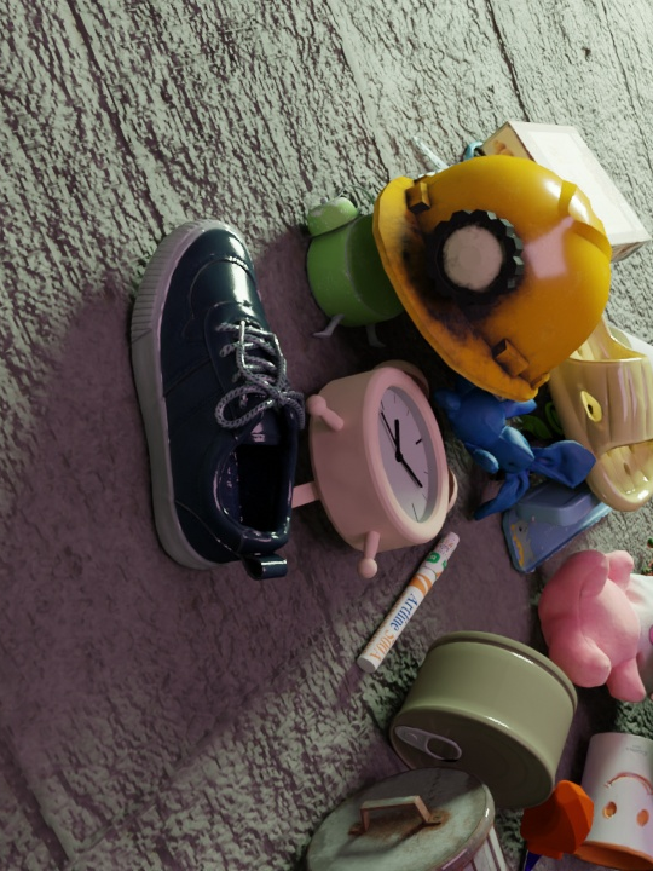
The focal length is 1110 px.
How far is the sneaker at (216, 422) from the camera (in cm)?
69.8
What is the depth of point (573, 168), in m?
1.042
